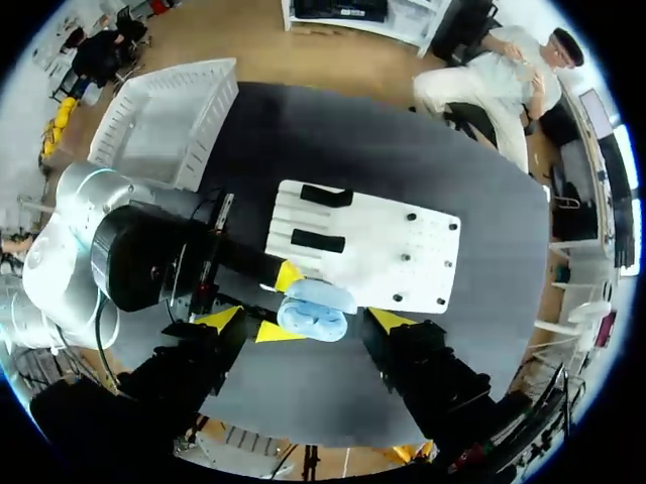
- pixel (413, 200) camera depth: 0.302 metres
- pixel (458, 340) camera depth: 0.281 metres
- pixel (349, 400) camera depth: 0.280 metres
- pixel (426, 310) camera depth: 0.283 metres
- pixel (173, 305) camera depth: 0.142 metres
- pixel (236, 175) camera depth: 0.313 metres
